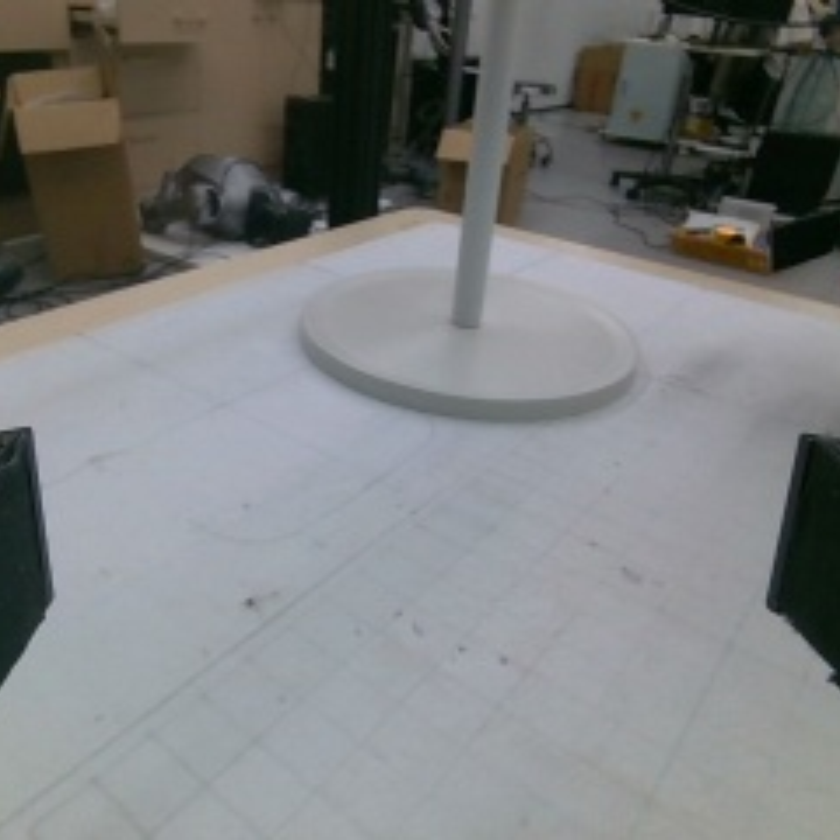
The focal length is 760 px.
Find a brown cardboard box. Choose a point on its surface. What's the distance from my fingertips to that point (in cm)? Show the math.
Where the fingertips would meet: at (397, 470), depth: about 11.4 cm
Brown cardboard box: at (61, 103), depth: about 199.3 cm
Ahead = object depth - fingertip depth = 199.3 - 11.4 = 187.9 cm
Right of the fingertips: about -72.5 cm
Down from the fingertips: about -84.2 cm
Straight-line distance = sqrt(ahead^2 + right^2 + down^2) = sqrt(187.9^2 + (-72.5)^2 + (-84.2)^2) = 218.3 cm
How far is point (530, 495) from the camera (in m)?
0.337
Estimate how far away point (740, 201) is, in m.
2.989
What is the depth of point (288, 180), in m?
3.349
